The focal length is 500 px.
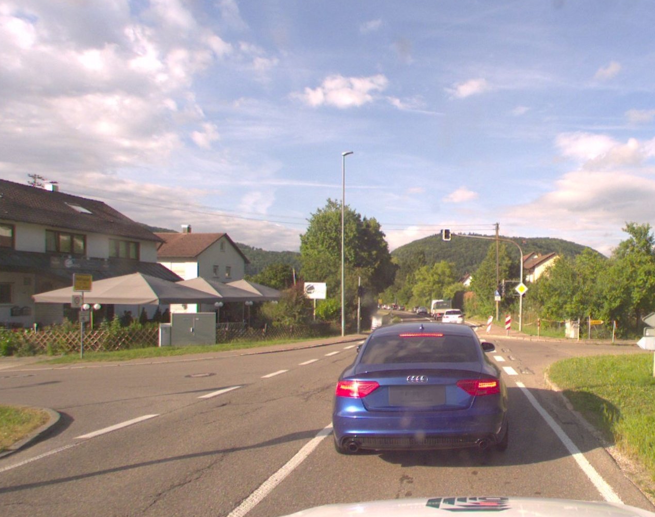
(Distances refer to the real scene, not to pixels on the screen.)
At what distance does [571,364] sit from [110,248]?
36922mm

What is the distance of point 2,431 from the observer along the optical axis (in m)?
8.12

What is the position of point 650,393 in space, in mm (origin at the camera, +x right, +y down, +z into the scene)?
(5395, 2227, 7266)

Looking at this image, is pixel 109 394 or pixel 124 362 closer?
pixel 109 394

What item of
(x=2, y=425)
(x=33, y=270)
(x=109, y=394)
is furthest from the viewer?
(x=33, y=270)

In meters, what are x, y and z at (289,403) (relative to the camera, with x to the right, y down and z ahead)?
(-0.55, 2.43, 8.77)

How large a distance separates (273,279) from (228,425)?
43942mm

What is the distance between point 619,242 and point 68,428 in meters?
27.2

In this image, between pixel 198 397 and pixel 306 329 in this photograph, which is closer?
pixel 198 397

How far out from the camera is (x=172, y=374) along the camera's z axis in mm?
15470

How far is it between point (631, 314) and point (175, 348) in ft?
79.7

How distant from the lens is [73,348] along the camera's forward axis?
26039mm

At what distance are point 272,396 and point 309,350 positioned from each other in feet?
40.0

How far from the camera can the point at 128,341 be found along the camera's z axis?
25.4 metres

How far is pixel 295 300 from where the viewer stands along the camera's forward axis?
30322 mm

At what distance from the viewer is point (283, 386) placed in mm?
11155

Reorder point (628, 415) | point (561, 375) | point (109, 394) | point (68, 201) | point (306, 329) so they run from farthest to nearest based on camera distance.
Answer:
1. point (68, 201)
2. point (306, 329)
3. point (109, 394)
4. point (561, 375)
5. point (628, 415)

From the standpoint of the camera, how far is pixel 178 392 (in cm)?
1135

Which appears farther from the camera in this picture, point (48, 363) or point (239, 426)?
point (48, 363)

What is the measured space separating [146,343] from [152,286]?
11.9 ft

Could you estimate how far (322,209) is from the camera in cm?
7992

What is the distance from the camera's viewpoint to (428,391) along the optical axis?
4.55 m

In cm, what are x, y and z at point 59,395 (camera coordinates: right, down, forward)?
(-572, 311, 1305)
